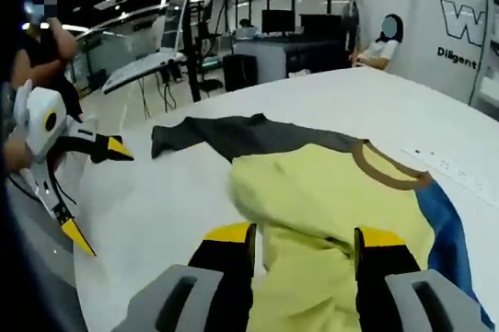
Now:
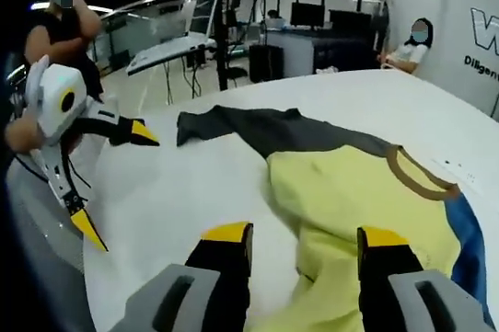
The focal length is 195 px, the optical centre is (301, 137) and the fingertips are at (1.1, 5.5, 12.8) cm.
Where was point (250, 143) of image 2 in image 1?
[219, 151]
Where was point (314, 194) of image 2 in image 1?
[276, 193]
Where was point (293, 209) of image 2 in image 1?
[255, 208]
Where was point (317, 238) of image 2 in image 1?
[280, 234]
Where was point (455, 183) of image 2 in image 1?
[425, 171]
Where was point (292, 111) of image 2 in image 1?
[257, 116]
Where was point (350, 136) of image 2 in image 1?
[314, 135]
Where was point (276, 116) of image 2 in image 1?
[243, 122]
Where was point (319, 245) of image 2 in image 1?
[280, 240]
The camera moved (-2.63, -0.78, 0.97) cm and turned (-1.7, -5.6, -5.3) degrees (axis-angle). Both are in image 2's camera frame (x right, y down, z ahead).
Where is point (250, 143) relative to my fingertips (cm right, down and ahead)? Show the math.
In image 1: (219, 151)
Lens distortion: too large to triangulate
Depth ≈ 30.3 cm
Right of the camera ≈ -8.1 cm
Down from the camera ≈ 1.1 cm
From the fingertips = (right, down, depth) - fingertips = (-8.1, 1.1, 30.3) - (1.1, 5.5, 12.8) = (-9.2, -4.4, 17.5) cm
If I closed now, would that point be between the fingertips? no
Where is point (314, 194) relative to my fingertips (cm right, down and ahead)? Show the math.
In image 1: (276, 193)
Lens distortion: small
With the camera's turn undone = (276, 193) rotated by (1.7, 5.6, 5.3) degrees = (291, 185)
Disparity in x = 291 - 314 = -23 px
Pixels from centre = 291 - 301 = -10 px
Depth = (focal length × move right - pixels from centre × move ahead) / disparity = (195 × (-2.63) - (-10) × 0.97) / (-23) = (-512.85 - (-9.7)) / (-23) = -503.15 / (-23) = 21.9 cm
Right of the camera ≈ 1.5 cm
Down from the camera ≈ 6.6 cm
From the fingertips = (right, down, depth) - fingertips = (1.5, 6.6, 21.9) - (1.1, 5.5, 12.8) = (0.4, 1.1, 9.1) cm
If I closed now, would that point be between the fingertips? no
